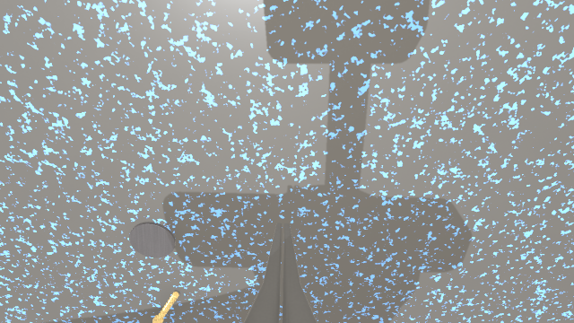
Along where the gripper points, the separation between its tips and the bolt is 3.3 centimeters.
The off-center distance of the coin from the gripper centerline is 7.3 centimeters left.
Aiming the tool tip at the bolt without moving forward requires 7.4 centimeters left and 9.6 centimeters down.
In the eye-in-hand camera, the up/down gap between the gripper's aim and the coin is 4.1 centimeters down.
